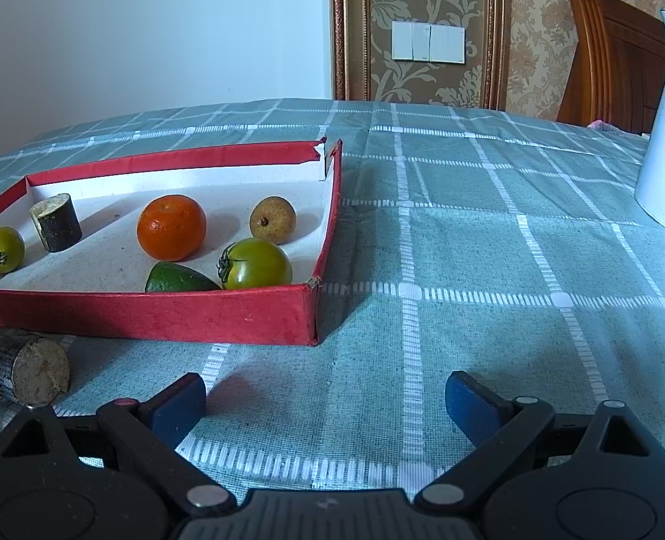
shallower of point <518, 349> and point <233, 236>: point <518, 349>
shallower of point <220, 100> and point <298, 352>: point <298, 352>
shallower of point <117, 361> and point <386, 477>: point <386, 477>
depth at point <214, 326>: 6.7 inches
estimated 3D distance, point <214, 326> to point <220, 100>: 32.6 inches
